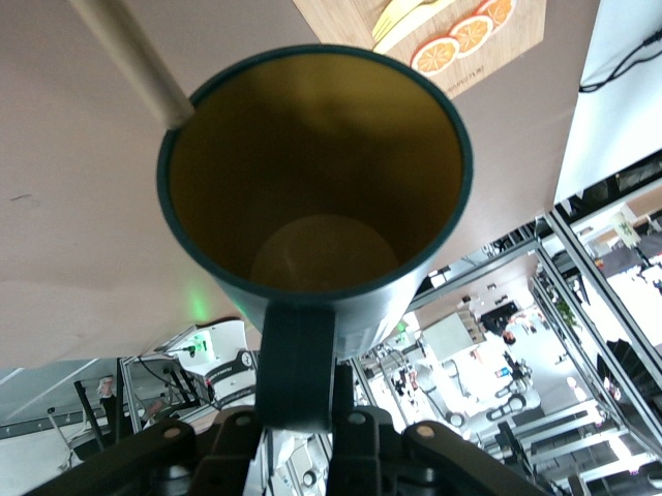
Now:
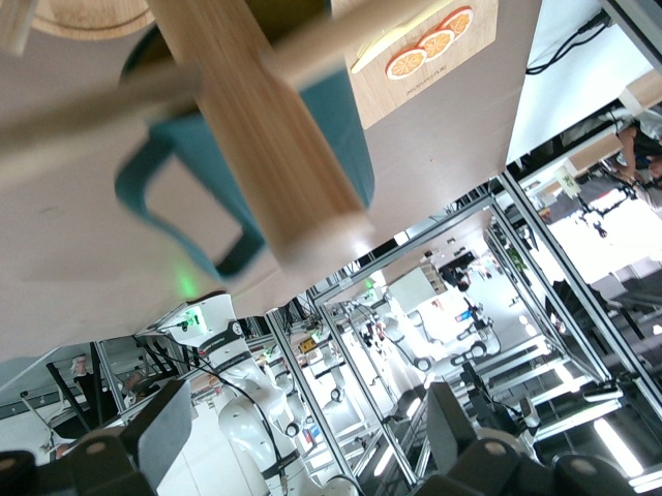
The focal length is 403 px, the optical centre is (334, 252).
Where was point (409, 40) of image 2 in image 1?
[437, 27]
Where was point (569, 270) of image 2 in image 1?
[630, 327]
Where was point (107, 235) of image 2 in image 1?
[95, 235]
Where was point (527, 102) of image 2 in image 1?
[579, 129]
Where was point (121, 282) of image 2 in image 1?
[119, 294]
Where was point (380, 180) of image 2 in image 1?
hidden
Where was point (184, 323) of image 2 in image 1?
[191, 348]
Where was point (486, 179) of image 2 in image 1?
[532, 218]
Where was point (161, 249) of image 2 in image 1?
[161, 260]
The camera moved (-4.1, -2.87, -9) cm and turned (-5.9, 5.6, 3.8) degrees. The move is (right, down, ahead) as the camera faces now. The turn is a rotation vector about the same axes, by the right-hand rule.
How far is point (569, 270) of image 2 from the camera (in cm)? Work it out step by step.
Match in image 1: (630, 327)
Lens distortion: small
Without the rotation = (630, 327) rotated by (5.9, -5.6, -3.8) degrees = (573, 264)
Parallax in y = 264 - 270 = -6 px, too small to triangulate
Estimated depth ≈ 149.9 cm
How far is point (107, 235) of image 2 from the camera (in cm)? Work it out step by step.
Match in image 1: (95, 235)
Lens distortion: small
Without the rotation = (95, 235) rotated by (5.9, -5.6, -3.8) degrees = (34, 209)
Parallax in x = 34 - 107 = -73 px
Pixels from centre = 34 - 334 = -300 px
Depth = (focal length * move right - pixels from centre * move ahead) / parallax = (403 * (-4.1) - (-300) * (-9)) / (-73) = (-1652.3 - 2700) / (-73) = -4352.3 / (-73) = 59.6 cm
